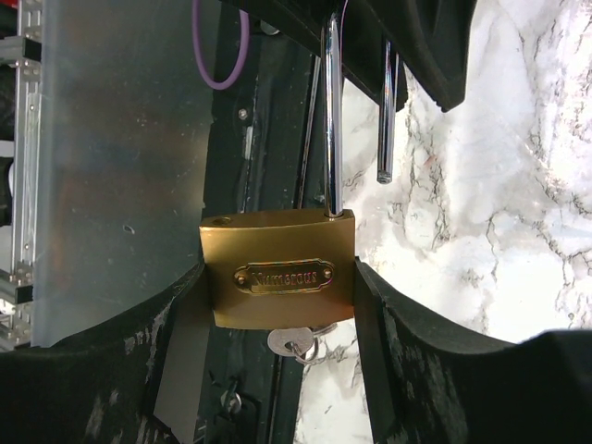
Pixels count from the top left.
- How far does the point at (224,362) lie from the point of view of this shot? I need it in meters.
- 0.439 m.
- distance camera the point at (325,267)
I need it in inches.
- 5.2 in.
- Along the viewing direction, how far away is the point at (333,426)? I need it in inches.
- 14.8 in.
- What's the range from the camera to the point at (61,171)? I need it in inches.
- 23.3 in.
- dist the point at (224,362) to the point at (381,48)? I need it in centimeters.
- 39.8 cm.
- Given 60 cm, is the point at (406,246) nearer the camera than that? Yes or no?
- Yes.
